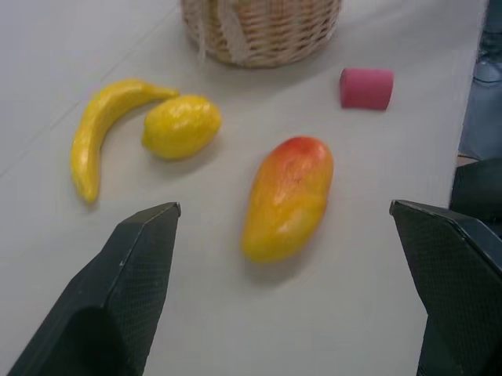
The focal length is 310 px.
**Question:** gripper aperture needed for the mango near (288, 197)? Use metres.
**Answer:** The mango near (288, 197): about 0.057 metres.

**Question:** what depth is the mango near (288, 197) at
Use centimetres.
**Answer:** Somewhere near 21.5 centimetres.

